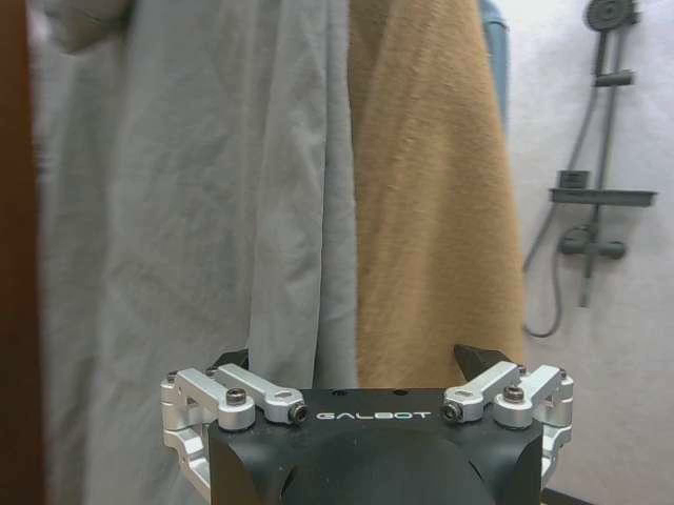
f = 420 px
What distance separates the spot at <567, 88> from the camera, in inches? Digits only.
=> 54.9
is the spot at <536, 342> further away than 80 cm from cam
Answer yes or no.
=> Yes.
